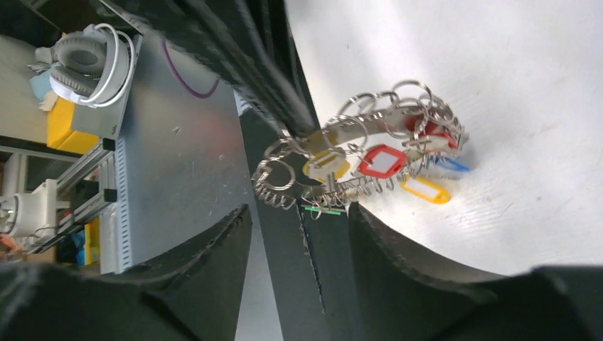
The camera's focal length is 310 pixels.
Does reaching the red tag @ [384, 161] mean moving the hand left or right? Reply in plain English. That's right.
The yellow-tagged key @ [422, 187] is on the left or the right of the end effector? Reply in plain English. I'd say right.
Forward gap along the gripper's axis between gripper tips and the yellow-tagged key @ [422, 187]? Roughly is fine. Reply in plain English. 10 cm from the fingertips.
